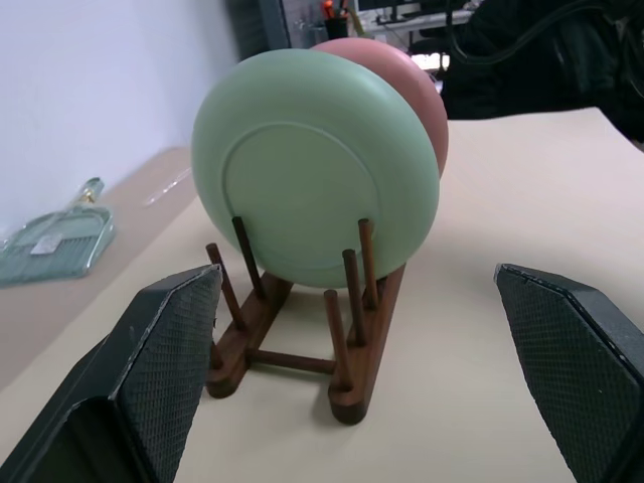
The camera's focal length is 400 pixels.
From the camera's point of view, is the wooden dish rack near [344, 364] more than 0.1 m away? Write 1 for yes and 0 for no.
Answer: 1
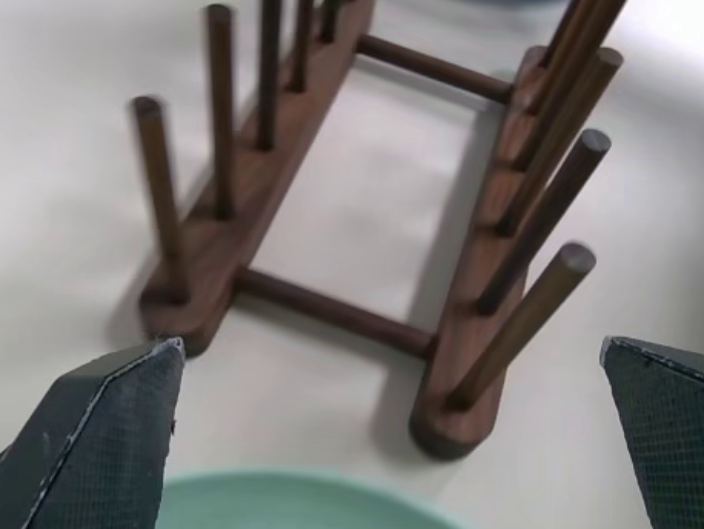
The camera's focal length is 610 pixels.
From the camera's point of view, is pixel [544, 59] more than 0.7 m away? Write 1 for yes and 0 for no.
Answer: 0
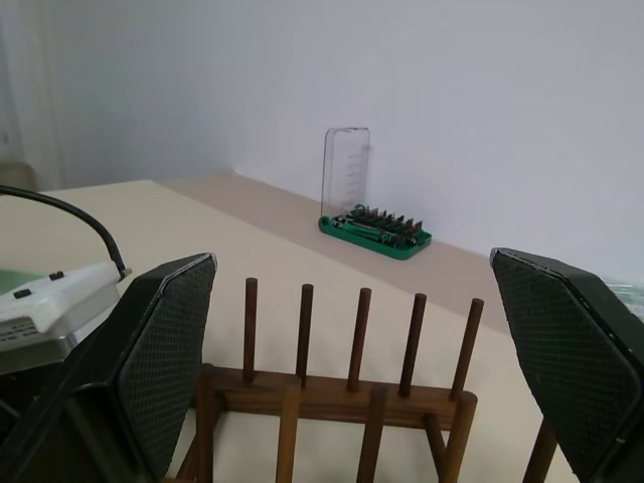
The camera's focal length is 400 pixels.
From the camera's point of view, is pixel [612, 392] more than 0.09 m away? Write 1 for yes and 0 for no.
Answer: 0
